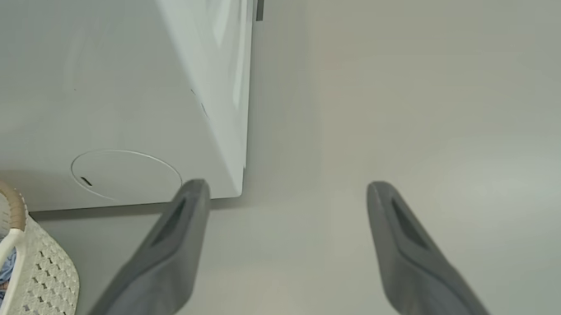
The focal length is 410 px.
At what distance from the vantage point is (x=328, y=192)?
46.4 centimetres

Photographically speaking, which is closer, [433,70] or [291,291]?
[291,291]

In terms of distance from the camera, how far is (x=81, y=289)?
424 mm

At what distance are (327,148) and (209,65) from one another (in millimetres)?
205

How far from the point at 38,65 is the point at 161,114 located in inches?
3.60

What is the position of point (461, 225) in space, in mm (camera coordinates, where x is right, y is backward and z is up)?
(186, -424, -70)

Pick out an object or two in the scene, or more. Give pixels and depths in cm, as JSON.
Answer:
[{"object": "washing machine", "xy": [74, 23], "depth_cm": 25.0}]

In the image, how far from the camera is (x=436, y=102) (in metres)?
0.53

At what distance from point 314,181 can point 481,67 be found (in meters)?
0.29

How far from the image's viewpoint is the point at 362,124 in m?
0.52

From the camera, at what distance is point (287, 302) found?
1.300ft

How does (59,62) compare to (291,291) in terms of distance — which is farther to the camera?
(291,291)

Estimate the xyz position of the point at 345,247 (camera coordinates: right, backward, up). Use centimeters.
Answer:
(6.7, -42.3, -9.2)

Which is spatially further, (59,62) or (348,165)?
(348,165)

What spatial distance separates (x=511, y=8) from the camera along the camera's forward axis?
618 mm

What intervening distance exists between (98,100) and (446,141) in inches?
15.04

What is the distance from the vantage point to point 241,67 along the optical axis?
0.51m

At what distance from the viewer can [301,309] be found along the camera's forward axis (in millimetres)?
391
